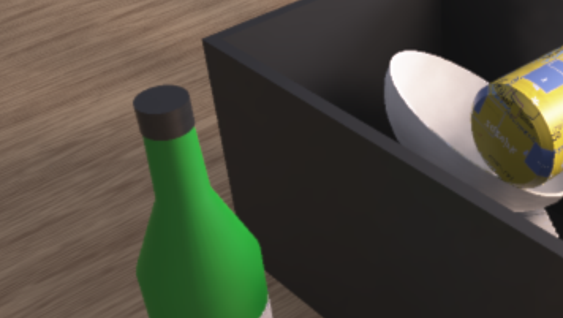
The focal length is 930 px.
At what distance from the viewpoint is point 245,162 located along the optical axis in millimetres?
786

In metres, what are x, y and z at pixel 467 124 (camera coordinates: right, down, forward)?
(0.164, -0.032, 0.818)

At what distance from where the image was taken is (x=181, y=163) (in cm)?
52.9

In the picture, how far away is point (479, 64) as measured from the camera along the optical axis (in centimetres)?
87.3

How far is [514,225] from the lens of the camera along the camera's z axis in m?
0.525

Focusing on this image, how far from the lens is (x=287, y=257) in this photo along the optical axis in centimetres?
80.1

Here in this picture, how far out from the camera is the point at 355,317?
743 mm

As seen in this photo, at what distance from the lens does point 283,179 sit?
742mm

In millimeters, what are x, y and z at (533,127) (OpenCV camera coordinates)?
(168, -22, 613)

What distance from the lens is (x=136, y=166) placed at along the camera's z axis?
3.330 feet

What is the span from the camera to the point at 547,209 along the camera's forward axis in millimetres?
872
